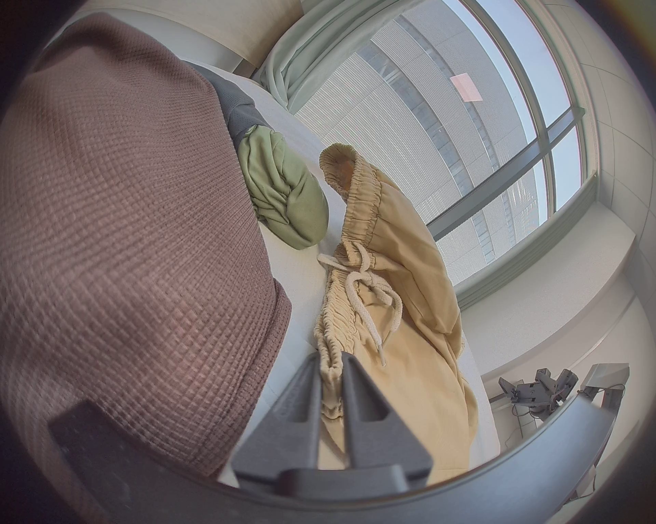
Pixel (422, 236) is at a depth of 15.5 cm.
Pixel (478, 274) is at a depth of 144.2 cm.
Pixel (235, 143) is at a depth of 11.4 cm.
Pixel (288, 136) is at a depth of 34.3 cm.
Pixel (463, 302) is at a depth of 161.1 cm.
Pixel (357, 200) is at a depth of 15.0 cm.
